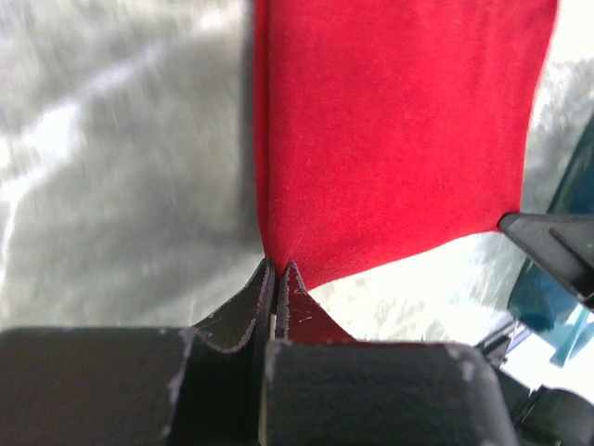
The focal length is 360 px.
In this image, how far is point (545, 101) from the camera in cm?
32.2

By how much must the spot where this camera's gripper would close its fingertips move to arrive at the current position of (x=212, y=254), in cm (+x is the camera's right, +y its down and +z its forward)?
(-3.1, -0.5, 1.2)

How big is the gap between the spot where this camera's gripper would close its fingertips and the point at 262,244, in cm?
3.2

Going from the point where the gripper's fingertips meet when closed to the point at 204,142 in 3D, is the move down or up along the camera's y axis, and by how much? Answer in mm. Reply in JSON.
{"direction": "up", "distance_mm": 50}

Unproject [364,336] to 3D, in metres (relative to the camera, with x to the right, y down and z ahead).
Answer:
(0.052, 0.085, 0.277)

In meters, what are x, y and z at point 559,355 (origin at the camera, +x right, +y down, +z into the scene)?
(0.329, 0.162, 0.449)

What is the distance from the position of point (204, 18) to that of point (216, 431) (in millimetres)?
125

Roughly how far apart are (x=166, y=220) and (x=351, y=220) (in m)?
0.090

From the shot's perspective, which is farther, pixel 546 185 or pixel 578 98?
pixel 546 185

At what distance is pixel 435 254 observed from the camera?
0.299 meters

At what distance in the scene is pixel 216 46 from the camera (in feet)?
0.424

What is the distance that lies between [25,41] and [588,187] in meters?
0.525

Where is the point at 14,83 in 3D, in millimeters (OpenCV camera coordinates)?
(-78, -39, 99)

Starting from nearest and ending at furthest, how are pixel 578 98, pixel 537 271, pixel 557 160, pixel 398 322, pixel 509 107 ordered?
pixel 509 107 → pixel 398 322 → pixel 578 98 → pixel 557 160 → pixel 537 271

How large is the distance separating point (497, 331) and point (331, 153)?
48.5cm

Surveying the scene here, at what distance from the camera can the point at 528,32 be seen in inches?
9.47

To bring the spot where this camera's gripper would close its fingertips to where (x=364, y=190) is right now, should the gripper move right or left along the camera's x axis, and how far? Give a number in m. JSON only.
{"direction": "right", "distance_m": 0.041}

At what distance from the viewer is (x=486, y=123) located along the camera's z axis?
0.806 ft

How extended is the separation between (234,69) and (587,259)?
27.8 centimetres

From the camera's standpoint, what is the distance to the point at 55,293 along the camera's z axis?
0.127 metres

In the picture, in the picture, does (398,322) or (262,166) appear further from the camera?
(398,322)

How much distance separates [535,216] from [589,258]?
46mm

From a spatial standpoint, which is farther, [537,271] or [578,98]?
[537,271]

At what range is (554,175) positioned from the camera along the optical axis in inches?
16.37

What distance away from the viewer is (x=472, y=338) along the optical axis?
45.7 centimetres

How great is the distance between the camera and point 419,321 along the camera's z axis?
0.332 meters

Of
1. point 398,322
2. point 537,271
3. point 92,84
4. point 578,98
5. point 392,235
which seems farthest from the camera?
point 537,271
